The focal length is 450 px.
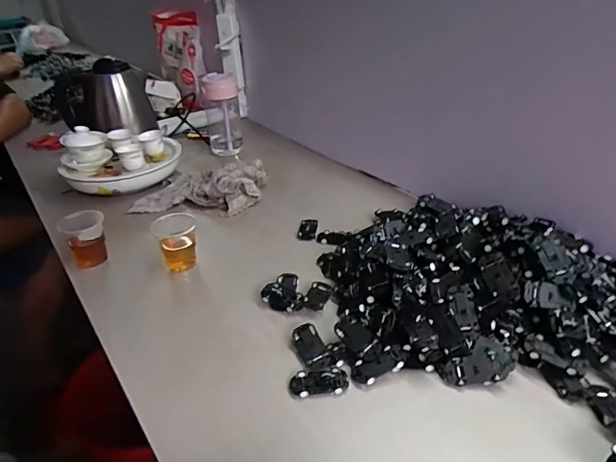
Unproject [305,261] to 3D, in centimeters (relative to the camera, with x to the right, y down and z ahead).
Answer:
(-0.4, 4.8, 69.5)

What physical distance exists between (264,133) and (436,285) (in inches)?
31.08

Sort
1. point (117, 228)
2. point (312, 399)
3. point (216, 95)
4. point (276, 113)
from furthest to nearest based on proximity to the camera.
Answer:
1. point (276, 113)
2. point (216, 95)
3. point (117, 228)
4. point (312, 399)

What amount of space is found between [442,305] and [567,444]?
0.180 meters

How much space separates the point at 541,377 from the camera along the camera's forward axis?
0.502 metres

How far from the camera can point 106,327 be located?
0.623m

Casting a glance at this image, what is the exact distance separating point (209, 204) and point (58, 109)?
0.794 meters

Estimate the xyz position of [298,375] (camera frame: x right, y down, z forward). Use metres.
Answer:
(-0.011, 0.166, 0.513)

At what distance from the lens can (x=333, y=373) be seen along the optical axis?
50.5 centimetres

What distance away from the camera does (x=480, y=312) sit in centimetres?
52.6

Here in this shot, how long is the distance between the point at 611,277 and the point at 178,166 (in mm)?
777

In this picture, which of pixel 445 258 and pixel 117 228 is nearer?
pixel 445 258

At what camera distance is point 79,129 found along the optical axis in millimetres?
884

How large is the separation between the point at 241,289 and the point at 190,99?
666mm

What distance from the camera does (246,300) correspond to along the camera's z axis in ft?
2.049

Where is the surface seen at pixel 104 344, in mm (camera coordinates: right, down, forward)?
(-267, 149, 584)

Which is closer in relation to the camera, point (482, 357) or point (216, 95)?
point (482, 357)

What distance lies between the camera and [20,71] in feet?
5.653

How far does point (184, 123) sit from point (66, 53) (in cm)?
114.5

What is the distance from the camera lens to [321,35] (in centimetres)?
104.0

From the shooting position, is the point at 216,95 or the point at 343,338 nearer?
the point at 343,338

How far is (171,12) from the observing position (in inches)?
49.42

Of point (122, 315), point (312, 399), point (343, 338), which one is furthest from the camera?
point (122, 315)
